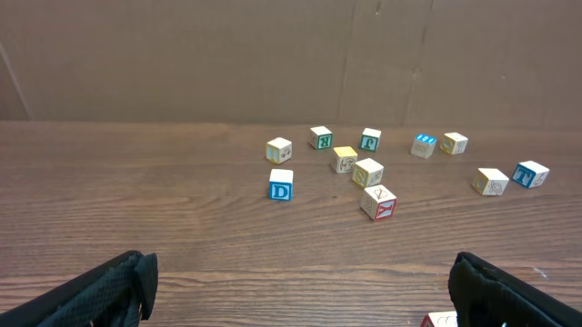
Prompt: what's the forward distance to the pale block located at (378, 199) from the fingertips along the tool axis
(in cm) Answer in JSON.
Response: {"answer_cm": 23.2}

Prompt: If I wanted my jaws lined up with the pale block located at (378, 199), how far would I slide sideways in cm? Answer in JSON. Count right as positive.
Response: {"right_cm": 10.4}

